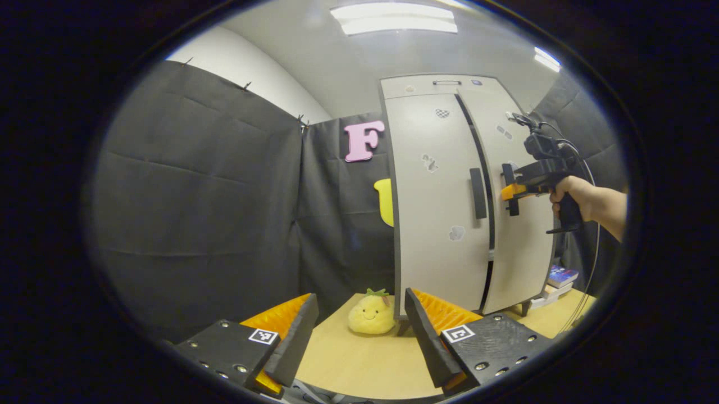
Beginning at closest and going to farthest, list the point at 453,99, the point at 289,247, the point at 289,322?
the point at 289,322, the point at 453,99, the point at 289,247

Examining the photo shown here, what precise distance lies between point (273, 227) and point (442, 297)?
91.0 centimetres

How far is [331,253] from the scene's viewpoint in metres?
1.119

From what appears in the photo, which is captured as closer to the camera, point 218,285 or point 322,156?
point 218,285

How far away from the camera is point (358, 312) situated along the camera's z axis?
561mm

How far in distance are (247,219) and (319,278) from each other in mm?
648

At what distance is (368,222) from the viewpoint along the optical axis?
109.4cm

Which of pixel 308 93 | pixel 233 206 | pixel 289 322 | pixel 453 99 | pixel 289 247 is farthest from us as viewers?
pixel 308 93

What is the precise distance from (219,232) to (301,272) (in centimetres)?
68.2

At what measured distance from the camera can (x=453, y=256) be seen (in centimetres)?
43.5

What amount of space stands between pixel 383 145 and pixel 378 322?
44.52 inches

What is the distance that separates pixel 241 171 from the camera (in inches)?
30.42

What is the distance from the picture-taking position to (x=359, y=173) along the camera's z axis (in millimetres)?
1148

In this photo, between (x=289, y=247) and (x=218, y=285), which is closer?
(x=218, y=285)

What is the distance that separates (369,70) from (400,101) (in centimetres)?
203.4

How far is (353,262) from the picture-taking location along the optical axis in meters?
1.090

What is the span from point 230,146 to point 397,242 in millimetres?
911

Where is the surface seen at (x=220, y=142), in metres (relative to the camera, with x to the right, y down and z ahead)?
(-0.673, -0.345, 0.637)

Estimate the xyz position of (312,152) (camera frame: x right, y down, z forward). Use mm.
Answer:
(-334, -428, 1224)

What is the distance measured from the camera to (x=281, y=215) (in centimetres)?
101.2

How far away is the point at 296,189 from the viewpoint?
1203 mm

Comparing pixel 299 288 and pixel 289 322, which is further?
pixel 299 288

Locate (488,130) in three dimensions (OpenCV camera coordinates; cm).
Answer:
(39.1, -25.3, 38.7)
